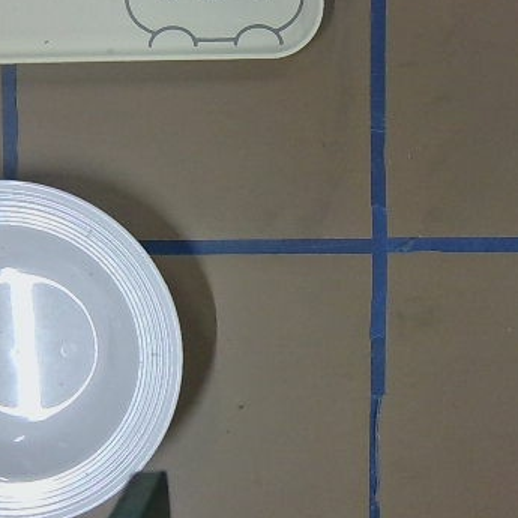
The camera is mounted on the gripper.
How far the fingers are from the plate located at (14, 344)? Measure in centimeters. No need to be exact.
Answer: 38 cm
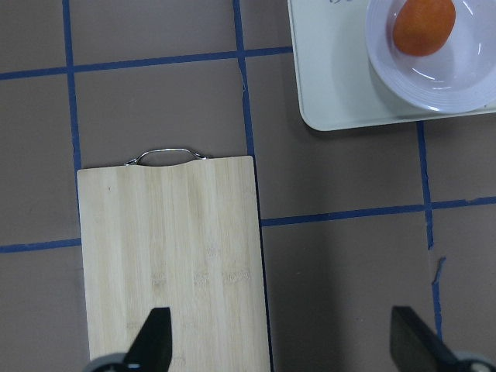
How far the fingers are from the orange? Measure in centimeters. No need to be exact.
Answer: 43 cm
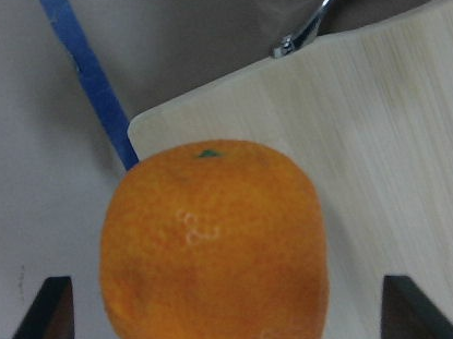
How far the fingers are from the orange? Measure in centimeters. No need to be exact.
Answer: 4 cm
